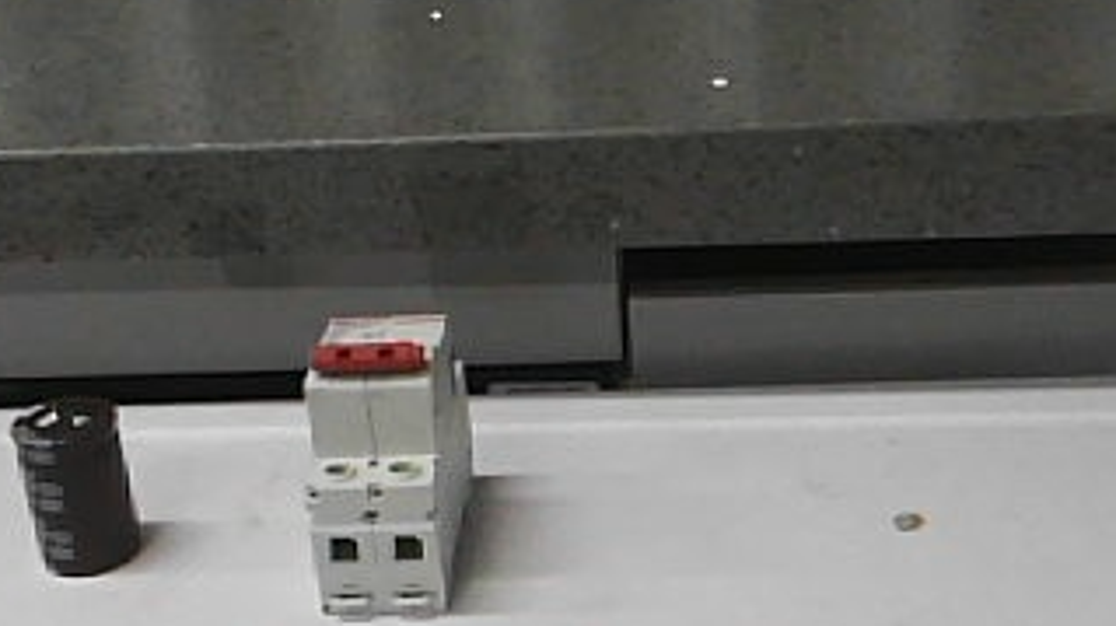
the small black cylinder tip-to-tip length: 51 mm
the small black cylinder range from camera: 488 mm
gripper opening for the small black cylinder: 27 mm
